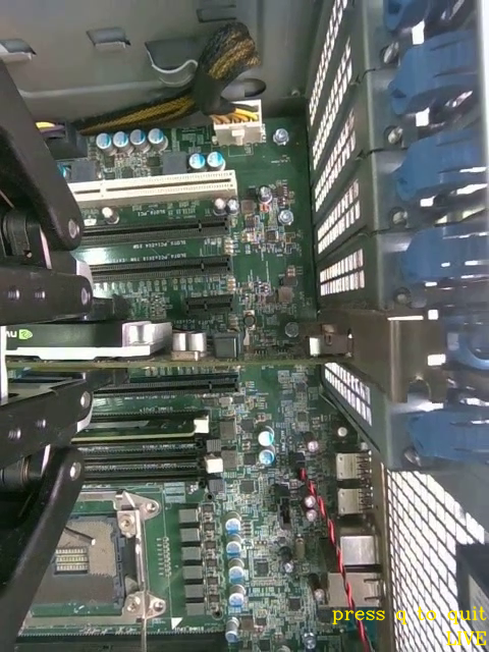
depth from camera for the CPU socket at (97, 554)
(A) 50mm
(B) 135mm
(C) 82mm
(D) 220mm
D
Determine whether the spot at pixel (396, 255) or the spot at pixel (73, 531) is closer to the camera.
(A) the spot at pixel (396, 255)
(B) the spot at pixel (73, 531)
A
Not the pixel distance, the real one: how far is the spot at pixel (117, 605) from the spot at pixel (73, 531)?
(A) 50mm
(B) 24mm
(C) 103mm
A
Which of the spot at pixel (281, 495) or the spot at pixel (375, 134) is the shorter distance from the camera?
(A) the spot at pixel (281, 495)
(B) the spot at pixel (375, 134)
B
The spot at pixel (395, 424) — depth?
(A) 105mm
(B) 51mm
A
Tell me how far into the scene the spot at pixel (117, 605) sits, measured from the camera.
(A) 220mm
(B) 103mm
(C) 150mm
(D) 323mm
A
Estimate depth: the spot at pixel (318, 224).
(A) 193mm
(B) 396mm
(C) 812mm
A
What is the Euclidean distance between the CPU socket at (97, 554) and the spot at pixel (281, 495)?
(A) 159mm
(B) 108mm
B
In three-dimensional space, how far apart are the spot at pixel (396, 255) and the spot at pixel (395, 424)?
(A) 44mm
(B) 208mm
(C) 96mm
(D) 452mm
A
